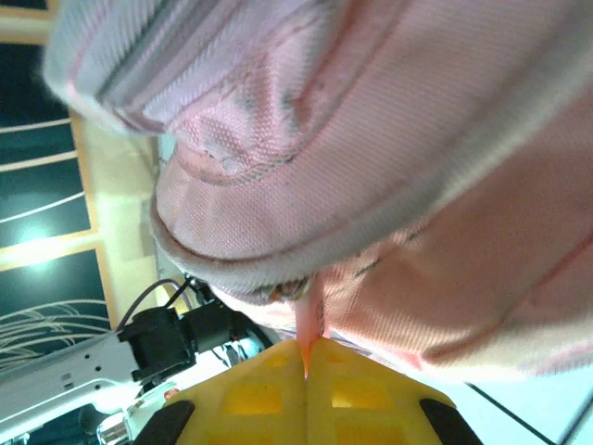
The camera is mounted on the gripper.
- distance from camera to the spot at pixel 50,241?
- 63.3 cm
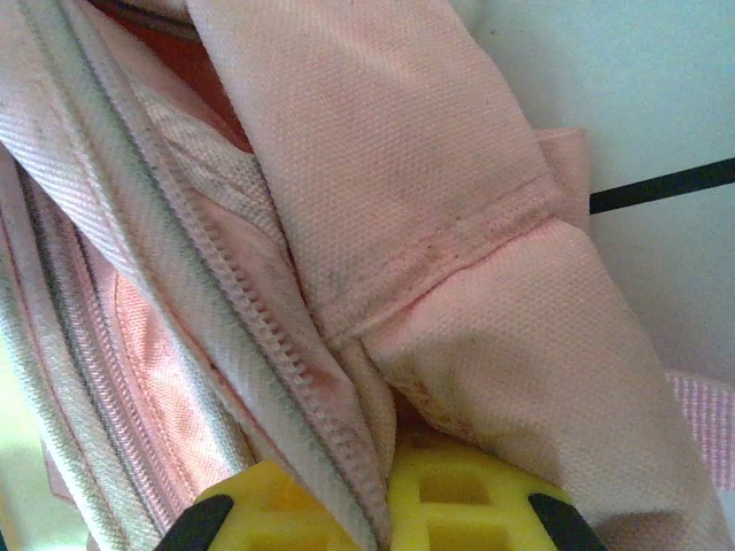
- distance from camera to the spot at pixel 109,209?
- 6.4 cm
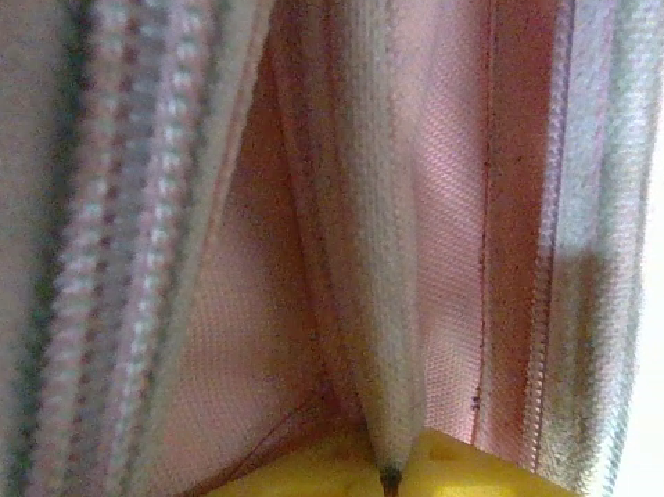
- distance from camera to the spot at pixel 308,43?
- 6.0 cm
